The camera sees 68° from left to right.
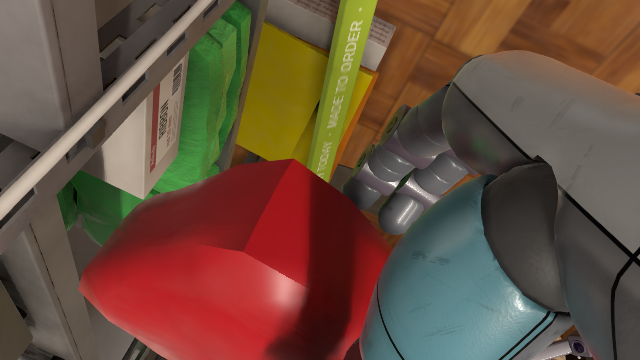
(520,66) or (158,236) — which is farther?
(158,236)

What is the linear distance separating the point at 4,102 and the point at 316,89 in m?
0.79

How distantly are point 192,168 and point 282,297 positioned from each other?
1.741ft

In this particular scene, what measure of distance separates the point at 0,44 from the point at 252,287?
0.15m

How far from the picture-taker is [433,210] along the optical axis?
0.11m

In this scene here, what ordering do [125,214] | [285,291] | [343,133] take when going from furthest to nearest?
[343,133], [125,214], [285,291]

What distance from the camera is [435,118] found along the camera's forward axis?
170mm

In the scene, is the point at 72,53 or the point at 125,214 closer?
the point at 72,53

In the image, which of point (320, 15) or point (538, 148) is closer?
point (538, 148)

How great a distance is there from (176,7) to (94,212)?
61.4cm

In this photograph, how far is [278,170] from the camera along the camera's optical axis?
0.647 feet

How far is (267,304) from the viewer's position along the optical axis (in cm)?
18.1

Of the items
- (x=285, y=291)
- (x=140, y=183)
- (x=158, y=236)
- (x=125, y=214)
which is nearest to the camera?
(x=285, y=291)

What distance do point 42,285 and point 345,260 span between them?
29.0cm

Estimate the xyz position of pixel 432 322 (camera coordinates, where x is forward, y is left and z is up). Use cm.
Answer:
(9.9, -2.3, -3.0)

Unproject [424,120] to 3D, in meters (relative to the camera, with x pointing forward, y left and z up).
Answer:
(0.177, -0.039, 0.022)

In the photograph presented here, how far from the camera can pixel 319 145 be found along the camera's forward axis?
3.521 ft

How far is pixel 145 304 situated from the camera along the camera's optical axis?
0.22 metres

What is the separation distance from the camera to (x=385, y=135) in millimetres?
212

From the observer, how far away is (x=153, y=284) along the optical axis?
20.4 centimetres

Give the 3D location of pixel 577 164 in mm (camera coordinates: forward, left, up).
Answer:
(86, -46, 3)

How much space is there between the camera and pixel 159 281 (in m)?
0.20

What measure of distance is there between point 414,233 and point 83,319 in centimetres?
48.9
